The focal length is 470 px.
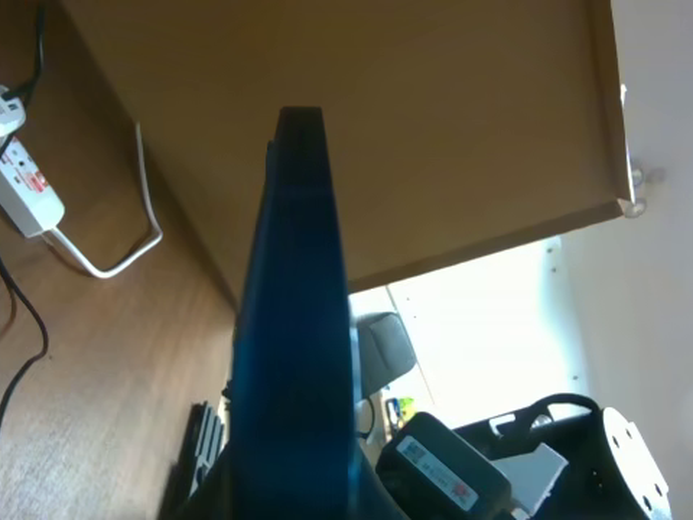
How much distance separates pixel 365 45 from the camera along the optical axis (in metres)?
0.769

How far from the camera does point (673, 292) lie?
2586 mm

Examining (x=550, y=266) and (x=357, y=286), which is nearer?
(x=357, y=286)

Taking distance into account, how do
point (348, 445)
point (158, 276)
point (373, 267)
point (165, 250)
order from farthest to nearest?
point (373, 267), point (165, 250), point (158, 276), point (348, 445)

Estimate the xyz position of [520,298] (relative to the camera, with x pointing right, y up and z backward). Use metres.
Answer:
(1.022, -0.227, -2.877)

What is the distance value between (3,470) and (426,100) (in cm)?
75.9

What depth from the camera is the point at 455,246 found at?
948 millimetres

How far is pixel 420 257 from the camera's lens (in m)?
0.956

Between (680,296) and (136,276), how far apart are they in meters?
2.815

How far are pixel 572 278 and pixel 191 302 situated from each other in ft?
7.734

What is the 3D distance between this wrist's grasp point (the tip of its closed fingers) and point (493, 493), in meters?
0.105

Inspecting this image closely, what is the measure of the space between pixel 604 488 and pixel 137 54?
2.804 ft

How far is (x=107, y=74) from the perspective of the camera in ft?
2.567

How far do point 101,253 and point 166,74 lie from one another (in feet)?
1.206

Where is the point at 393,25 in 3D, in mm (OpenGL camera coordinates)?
(74, 375, -757)

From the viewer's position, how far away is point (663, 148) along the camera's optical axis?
222.9 centimetres

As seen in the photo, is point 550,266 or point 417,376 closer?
point 550,266

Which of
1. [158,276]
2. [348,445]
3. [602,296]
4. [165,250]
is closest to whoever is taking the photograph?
[348,445]

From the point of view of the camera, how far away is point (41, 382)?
0.427 metres

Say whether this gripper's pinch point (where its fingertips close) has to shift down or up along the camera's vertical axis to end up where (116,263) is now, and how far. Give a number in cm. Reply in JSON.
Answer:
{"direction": "up", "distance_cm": 2.9}

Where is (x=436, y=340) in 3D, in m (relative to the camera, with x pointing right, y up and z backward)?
(0.568, -0.512, -3.056)

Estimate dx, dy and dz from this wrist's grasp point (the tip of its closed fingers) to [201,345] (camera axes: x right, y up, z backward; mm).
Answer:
(-238, -112, -684)

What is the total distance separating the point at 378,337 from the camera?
117.79 inches

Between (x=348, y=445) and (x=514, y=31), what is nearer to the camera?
(x=348, y=445)

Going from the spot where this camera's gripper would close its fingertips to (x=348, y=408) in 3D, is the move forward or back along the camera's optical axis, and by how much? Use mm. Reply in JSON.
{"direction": "back", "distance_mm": 34}

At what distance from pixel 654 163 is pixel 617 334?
985 millimetres

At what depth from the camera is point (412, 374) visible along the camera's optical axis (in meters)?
3.187
